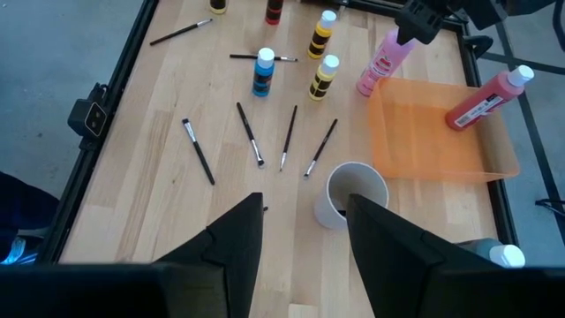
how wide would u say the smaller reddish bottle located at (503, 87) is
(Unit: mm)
47
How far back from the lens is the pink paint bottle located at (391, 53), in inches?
19.5
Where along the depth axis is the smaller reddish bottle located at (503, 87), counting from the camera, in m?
0.483
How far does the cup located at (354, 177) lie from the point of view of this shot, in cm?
42.2
